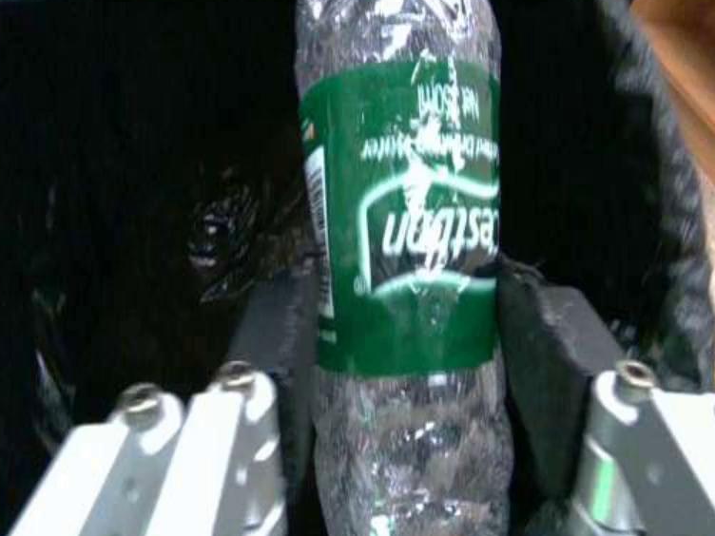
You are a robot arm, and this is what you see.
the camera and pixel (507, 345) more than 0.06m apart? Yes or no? Yes.
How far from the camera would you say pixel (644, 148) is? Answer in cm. About 14.4cm.
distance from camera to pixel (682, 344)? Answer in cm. About 14.2cm.
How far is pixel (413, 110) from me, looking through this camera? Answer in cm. About 10.7cm.
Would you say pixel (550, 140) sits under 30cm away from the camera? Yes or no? Yes.
